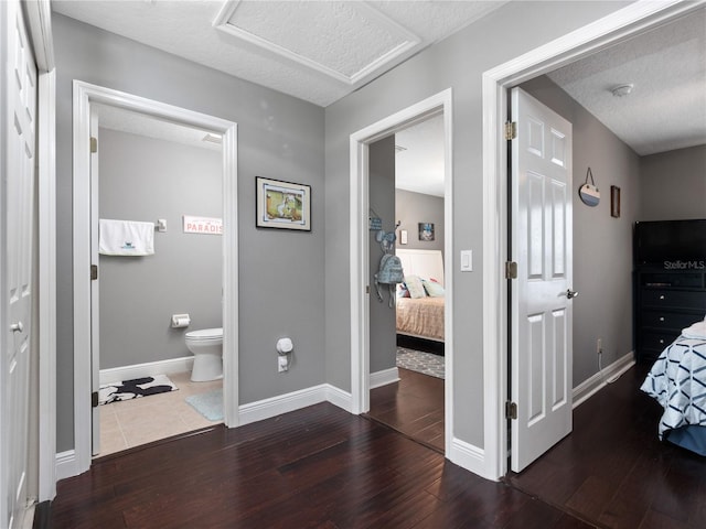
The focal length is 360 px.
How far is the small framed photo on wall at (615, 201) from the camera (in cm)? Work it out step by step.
Endpoints: (615, 185), (615, 218)
Actual size: about 33.3 cm
Apparent size = 218 - 185 = 33 px
Distance from the camera = focal length * actual size / apparent size = 360 * 33.3 / 33 = 363.3 cm
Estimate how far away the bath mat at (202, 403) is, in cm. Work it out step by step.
Endpoints: (185, 401), (222, 401)
Actual size: about 29.7 cm
Apparent size = 222 - 185 = 37 px
Distance from the camera = focal length * actual size / apparent size = 360 * 29.7 / 37 = 289.0 cm
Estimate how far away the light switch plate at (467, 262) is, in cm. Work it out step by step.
Endpoints: (466, 249), (466, 271)
Actual size: about 12.3 cm
Apparent size = 271 - 249 = 22 px
Distance from the camera = focal length * actual size / apparent size = 360 * 12.3 / 22 = 201.3 cm
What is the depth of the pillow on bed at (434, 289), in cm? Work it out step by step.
Endpoints: (424, 287), (443, 287)
Actual size: about 28.5 cm
Apparent size = 443 - 424 = 19 px
Distance from the camera = focal length * actual size / apparent size = 360 * 28.5 / 19 = 540.0 cm
